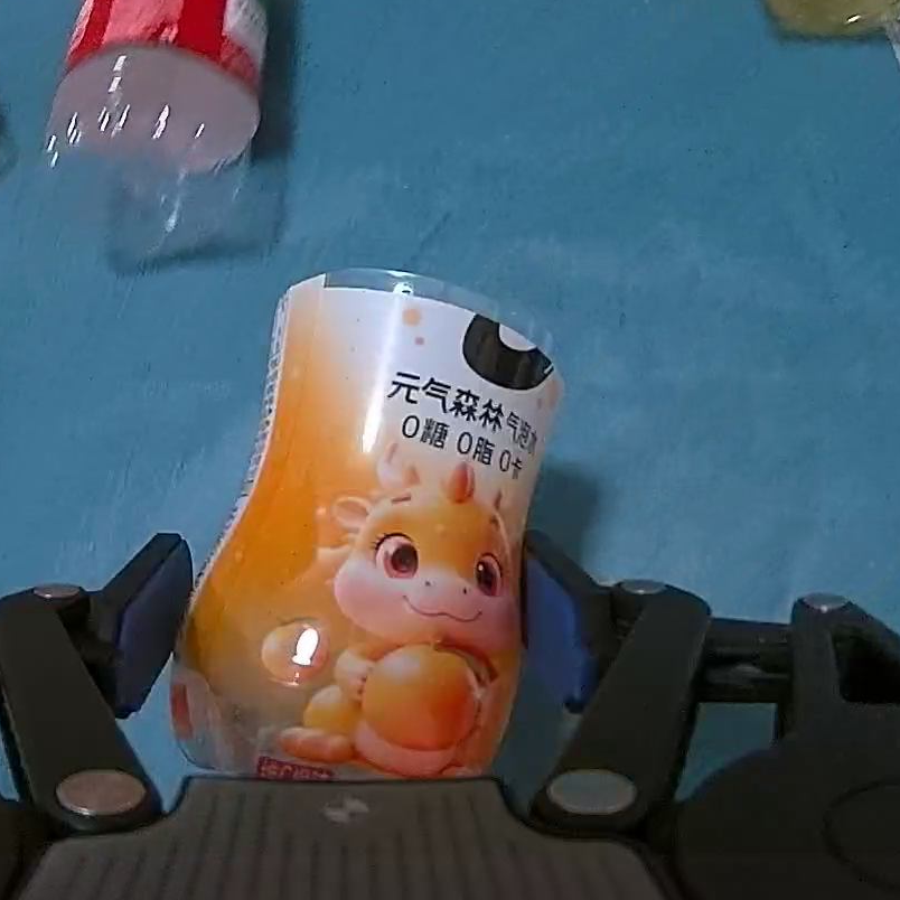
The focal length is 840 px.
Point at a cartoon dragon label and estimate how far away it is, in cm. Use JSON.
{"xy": [387, 516], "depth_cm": 11.4}
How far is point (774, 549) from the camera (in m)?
0.18
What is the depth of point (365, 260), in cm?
24.6
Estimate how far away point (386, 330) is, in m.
0.12
